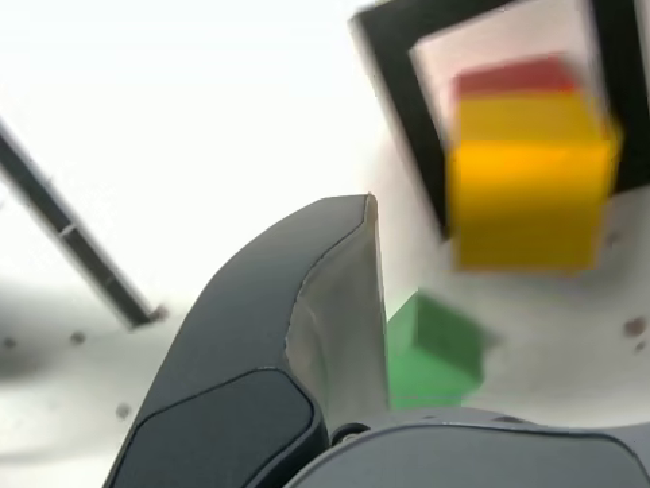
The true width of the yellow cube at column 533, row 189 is 4.2 centimetres.
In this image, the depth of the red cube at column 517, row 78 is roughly 18.3 centimetres.
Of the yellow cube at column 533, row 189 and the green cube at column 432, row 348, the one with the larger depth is the green cube.
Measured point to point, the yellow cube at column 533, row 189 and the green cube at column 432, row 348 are 11.6 centimetres apart.
